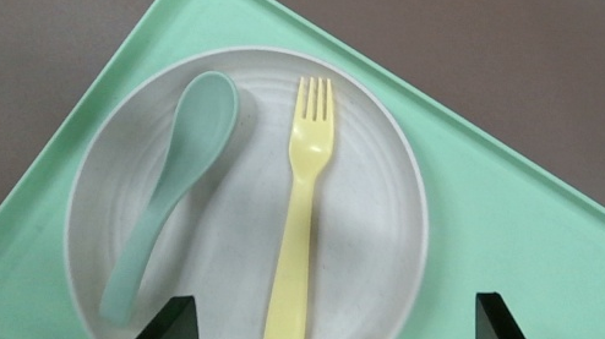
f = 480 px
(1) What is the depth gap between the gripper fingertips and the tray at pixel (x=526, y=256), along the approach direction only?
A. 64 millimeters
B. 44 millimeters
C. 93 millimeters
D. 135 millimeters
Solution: C
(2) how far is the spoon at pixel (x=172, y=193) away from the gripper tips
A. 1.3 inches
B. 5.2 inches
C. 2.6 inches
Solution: B
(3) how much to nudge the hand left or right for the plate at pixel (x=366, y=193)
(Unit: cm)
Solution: 1.0 centimeters right
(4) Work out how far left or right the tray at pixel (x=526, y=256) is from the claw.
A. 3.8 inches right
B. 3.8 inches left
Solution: A
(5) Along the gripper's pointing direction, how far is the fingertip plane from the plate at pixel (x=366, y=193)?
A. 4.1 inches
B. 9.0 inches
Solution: A
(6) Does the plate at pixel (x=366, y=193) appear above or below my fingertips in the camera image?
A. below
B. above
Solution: B
